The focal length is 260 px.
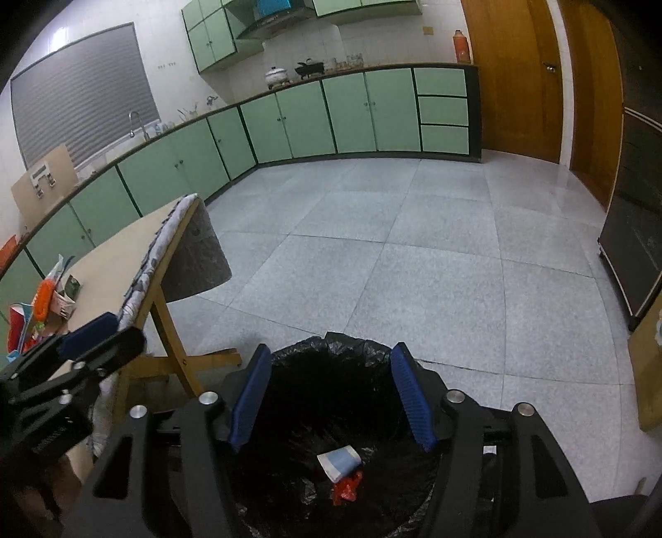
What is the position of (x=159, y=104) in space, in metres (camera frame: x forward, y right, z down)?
(1.618, -1.697, -1.759)

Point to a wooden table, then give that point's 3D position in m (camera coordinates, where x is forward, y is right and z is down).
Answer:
[112,265], at (0.324, -0.385, -0.029)

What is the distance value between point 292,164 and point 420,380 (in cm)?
249.8

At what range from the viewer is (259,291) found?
992 millimetres

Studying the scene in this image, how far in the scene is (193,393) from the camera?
1.345 ft

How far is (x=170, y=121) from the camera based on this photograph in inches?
70.82

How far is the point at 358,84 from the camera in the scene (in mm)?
1490

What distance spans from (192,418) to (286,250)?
1.131 meters

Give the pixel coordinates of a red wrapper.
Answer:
(348, 488)

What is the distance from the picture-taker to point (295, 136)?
2.033 metres

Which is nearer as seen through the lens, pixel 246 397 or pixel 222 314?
pixel 246 397

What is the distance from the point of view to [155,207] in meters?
1.530

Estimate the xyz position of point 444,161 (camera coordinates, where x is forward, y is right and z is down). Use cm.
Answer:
(164.7, 86.3, -92.0)

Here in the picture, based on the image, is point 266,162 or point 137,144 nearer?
point 137,144

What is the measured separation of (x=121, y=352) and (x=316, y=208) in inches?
54.65

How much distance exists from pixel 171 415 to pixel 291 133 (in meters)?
2.430

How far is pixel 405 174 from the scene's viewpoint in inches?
60.73

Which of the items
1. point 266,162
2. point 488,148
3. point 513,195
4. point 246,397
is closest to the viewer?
point 246,397

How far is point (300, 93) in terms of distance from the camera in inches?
66.90
